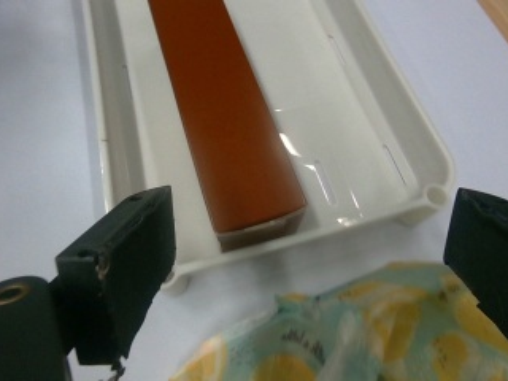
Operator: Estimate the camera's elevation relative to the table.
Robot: 217 mm
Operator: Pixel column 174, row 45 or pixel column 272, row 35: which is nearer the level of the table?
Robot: pixel column 272, row 35
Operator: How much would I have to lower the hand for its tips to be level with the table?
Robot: 113 mm
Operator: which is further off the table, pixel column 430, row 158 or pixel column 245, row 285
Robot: pixel column 430, row 158
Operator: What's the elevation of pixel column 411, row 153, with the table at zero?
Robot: 16 mm
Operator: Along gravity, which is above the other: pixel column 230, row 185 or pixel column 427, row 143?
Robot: pixel column 230, row 185
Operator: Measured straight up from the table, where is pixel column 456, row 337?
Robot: 42 mm
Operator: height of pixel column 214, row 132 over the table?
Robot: 58 mm
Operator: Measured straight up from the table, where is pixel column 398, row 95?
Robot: 33 mm
